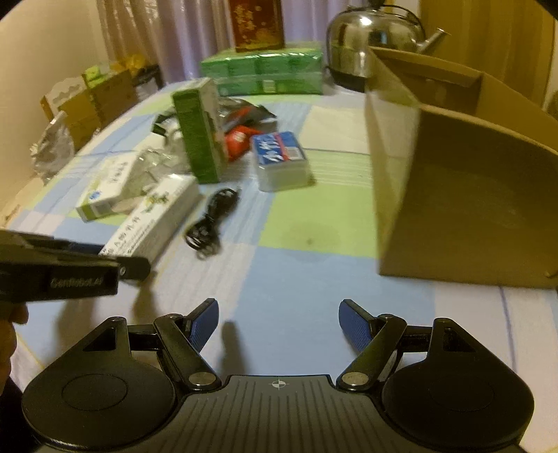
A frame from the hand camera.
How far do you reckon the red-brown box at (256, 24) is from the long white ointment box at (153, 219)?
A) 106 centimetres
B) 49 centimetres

B

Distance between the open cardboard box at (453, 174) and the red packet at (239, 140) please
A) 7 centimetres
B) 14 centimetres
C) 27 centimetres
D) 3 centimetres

C

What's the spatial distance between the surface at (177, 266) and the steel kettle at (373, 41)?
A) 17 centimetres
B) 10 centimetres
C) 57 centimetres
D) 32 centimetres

C

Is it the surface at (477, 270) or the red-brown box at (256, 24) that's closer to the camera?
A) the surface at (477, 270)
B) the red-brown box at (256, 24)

A

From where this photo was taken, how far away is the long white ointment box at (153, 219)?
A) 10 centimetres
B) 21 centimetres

B

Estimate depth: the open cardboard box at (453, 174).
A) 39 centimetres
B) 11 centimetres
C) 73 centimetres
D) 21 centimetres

B

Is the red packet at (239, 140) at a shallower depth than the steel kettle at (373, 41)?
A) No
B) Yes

B

